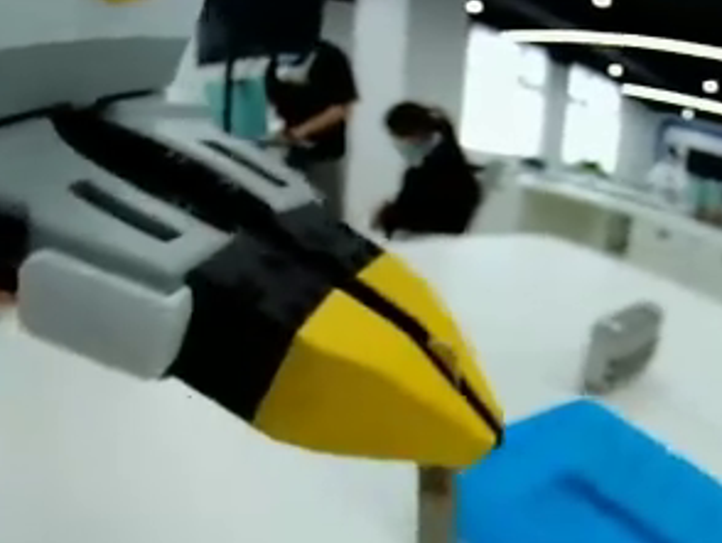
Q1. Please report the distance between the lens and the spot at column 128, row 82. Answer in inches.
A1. approx. 4.9 inches

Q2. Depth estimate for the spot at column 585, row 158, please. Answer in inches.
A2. approx. 215.4 inches

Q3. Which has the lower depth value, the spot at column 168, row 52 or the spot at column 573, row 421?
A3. the spot at column 168, row 52

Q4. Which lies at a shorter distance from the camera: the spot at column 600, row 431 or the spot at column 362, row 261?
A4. the spot at column 362, row 261

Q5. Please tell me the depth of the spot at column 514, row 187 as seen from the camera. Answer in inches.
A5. approx. 116.6 inches

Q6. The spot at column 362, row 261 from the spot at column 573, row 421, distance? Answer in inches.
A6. approx. 9.5 inches

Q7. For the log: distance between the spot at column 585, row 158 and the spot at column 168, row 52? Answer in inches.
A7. approx. 239.3 inches

